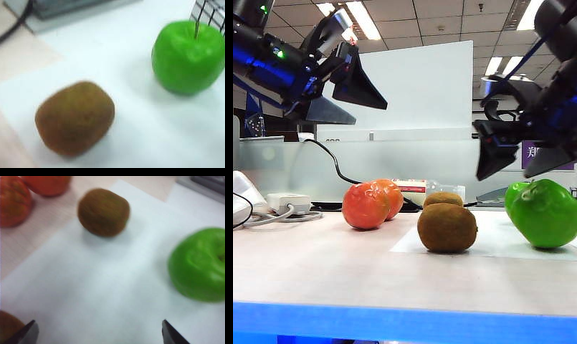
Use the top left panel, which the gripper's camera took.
Prompt: Give me the width of the kiwi at 74,117, please. Give it in mm. Digits only.
Response: 68

Prompt: So how far is the white sheet at 182,156 from the apple at 188,57 (mm)? Digits only.
Response: 96

Prompt: What distance separates the kiwi at 74,117 from the camera (mm)? Digits only.
Response: 288

Prompt: Give the depth of the white sheet at 182,156 relative to the camera. Give it in mm. Digits only.
Response: 335

